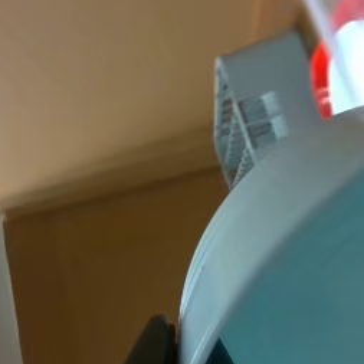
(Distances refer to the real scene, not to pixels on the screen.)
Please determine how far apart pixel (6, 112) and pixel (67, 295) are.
Approximately 24.9 in.
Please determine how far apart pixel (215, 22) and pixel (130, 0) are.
Approximately 6.1 in.
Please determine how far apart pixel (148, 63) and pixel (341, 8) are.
Approximately 18.1 in.
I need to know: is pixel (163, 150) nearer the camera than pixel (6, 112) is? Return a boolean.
False
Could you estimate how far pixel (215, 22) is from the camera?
Approximately 28.4 in.
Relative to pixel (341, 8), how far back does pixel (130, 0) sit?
Approximately 9.6 in.
